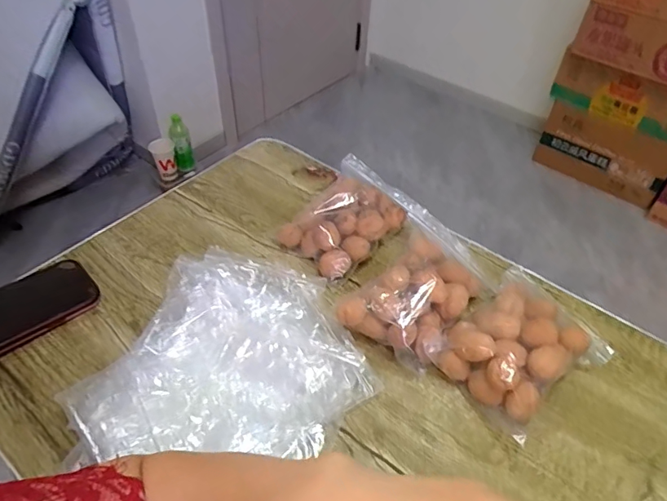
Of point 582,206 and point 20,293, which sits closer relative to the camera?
point 20,293

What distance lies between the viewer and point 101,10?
1350 millimetres

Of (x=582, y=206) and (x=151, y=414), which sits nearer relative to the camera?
(x=151, y=414)

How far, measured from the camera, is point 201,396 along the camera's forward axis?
0.48 meters

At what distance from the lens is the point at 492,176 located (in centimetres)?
194.0

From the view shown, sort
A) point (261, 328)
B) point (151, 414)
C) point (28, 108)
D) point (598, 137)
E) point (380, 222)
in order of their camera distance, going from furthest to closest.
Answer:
1. point (598, 137)
2. point (28, 108)
3. point (380, 222)
4. point (261, 328)
5. point (151, 414)

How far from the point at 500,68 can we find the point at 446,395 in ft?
5.99

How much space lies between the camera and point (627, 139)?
5.353 ft

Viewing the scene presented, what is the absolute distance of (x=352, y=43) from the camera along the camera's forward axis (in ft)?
7.45

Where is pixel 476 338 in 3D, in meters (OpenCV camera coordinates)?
(0.142, 0.087, 0.481)

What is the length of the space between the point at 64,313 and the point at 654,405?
63.6 centimetres

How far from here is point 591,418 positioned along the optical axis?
49.1cm

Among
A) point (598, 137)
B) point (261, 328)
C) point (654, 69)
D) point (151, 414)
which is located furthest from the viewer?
point (598, 137)

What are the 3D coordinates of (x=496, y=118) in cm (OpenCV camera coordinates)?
(67.6, -54.5, 200.6)

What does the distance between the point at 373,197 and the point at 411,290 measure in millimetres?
165

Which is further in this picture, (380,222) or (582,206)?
(582,206)

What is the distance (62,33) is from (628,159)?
1.75 meters

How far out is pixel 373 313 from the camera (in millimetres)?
517

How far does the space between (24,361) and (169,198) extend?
0.27 meters

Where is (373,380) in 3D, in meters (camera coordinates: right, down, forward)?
(0.042, 0.134, 0.500)

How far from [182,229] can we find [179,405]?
0.25m

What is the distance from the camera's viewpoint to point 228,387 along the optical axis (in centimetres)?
48.8

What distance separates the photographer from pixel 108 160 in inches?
62.44
